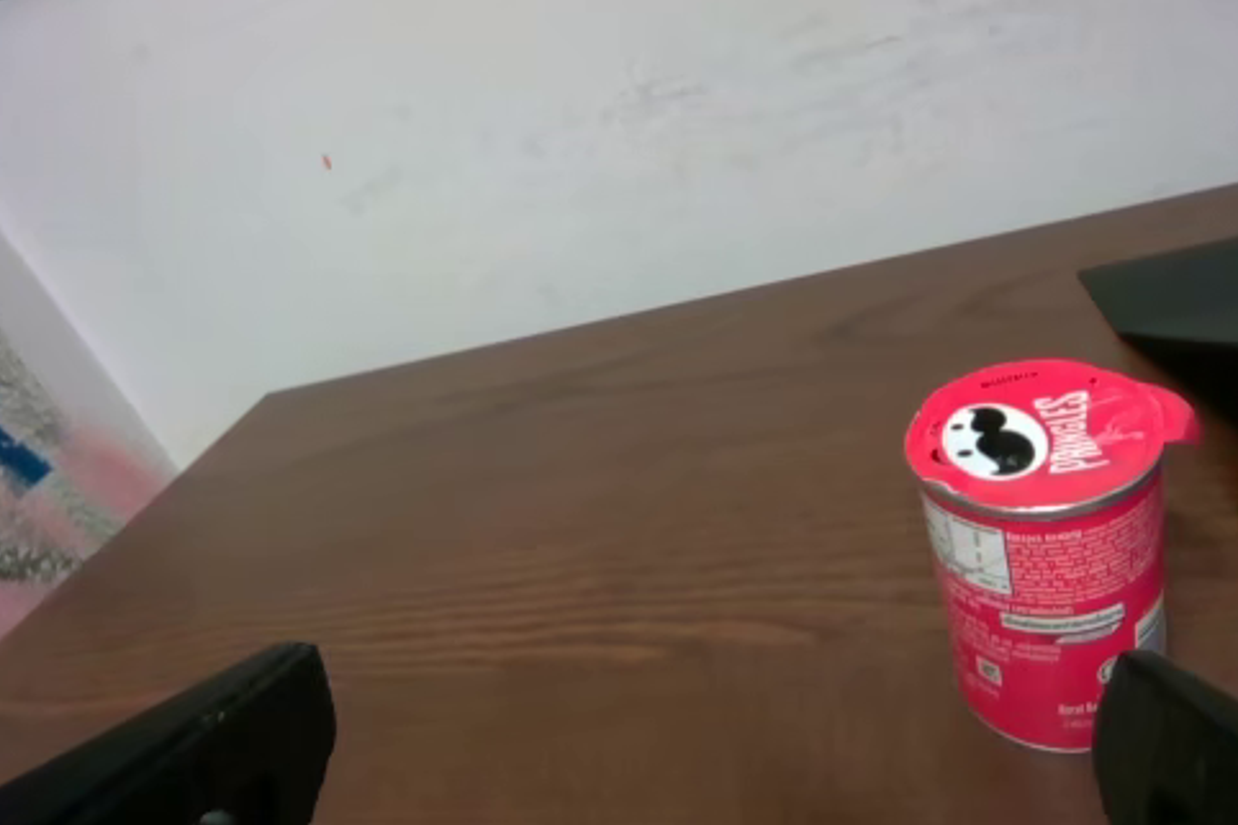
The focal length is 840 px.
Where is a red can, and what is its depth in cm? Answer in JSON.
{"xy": [1041, 435], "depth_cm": 23.6}
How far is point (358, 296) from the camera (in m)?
0.713
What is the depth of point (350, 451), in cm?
59.7
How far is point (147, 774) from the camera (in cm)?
6.6
